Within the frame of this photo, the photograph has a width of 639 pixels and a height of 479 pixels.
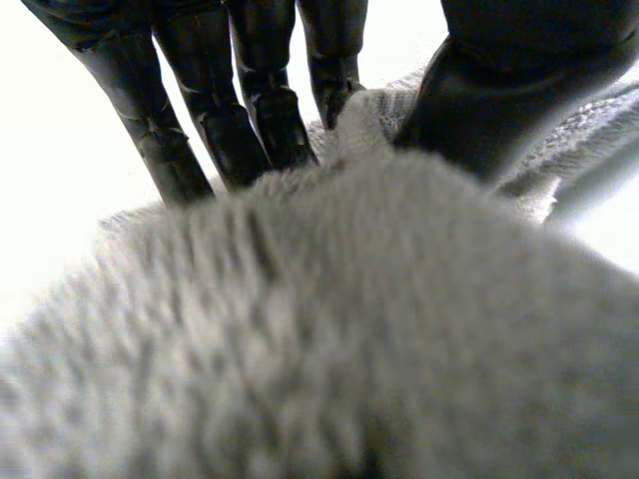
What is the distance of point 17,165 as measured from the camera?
505 mm

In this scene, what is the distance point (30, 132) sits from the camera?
19.87 inches

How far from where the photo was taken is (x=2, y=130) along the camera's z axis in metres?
0.49

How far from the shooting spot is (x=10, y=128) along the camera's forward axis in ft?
1.62

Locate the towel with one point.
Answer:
(349, 329)

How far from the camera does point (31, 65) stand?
0.49 m

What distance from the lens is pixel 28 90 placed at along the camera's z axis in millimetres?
495

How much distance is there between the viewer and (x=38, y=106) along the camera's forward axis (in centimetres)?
50.3

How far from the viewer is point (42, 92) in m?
0.50
